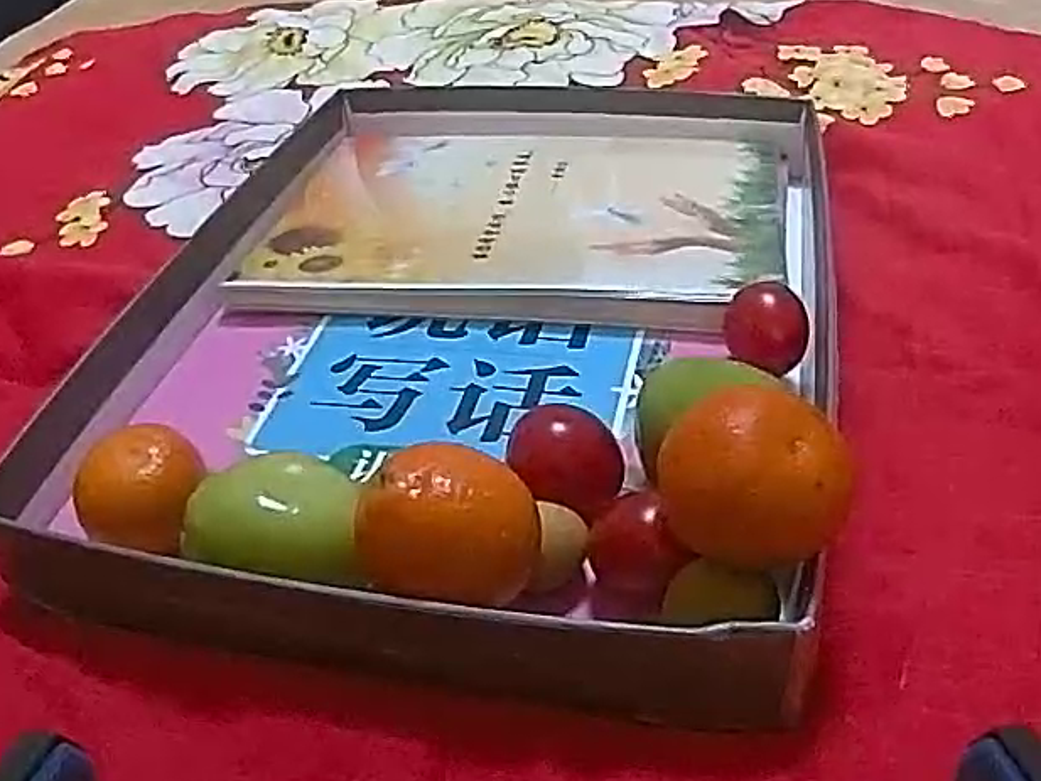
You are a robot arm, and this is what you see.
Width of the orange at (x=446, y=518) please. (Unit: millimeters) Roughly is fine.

42

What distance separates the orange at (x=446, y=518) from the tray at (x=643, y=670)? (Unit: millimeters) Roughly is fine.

54

